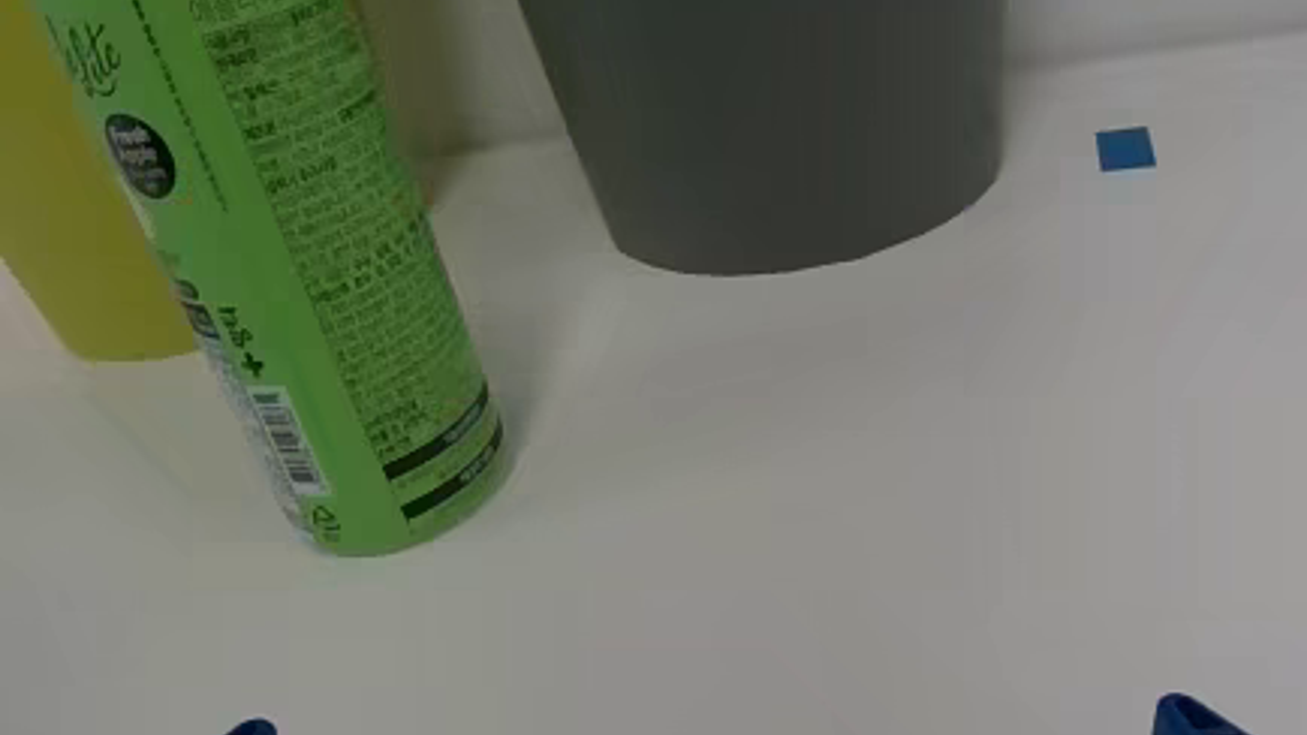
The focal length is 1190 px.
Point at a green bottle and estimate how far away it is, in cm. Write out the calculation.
Position in the image: (197, 13)
Opposite edges: (109, 150), (364, 34)
Apparent size = sqrt((364 - 109)^2 + (150 - 34)^2) = 280 px
Real size ≈ 6.1 cm
Depth = focal length * real size / apparent size = 1190 * 6.1 / 280 = 25.9 cm
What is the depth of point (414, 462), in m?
0.30
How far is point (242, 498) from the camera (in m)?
0.35
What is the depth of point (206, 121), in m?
0.25
